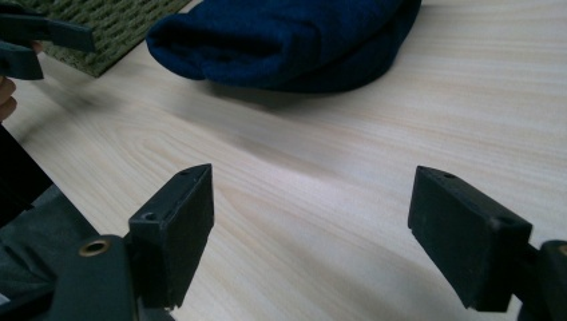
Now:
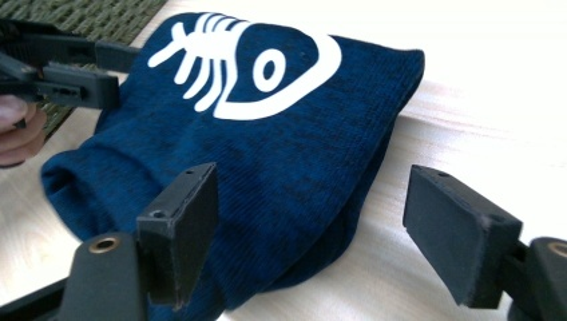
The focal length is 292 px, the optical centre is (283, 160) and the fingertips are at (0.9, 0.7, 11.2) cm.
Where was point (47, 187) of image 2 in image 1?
[151, 45]
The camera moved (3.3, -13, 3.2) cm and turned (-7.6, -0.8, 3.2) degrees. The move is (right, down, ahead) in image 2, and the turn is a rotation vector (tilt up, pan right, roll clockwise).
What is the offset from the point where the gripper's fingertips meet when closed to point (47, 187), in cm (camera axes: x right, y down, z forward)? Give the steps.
In image 1: (151, 45)
Lens distortion: small
Corrected for the turn = (151, 45) rotated by (7.6, 0.8, -3.2) degrees = (140, 7)
Disparity in y = 7 - 187 = -180 px
Pixels from centre = 7 - 160 = -153 px
Depth = (focal length × move down - pixels from centre × move ahead) / disparity = (292 × (-13) - (-153) × 3.2) / (-180) = (-3796 - (-489.6)) / (-180) = -3306.4 / (-180) = 18.4 cm
Right of the camera ≈ -15.0 cm
Down from the camera ≈ 1.8 cm
Offset = (right, down, depth) - fingertips = (-15.0, 1.8, 18.4) - (0.9, 0.7, 11.2) = (-15.9, 1.1, 7.2) cm
Would closing now pinch that exact spot? no
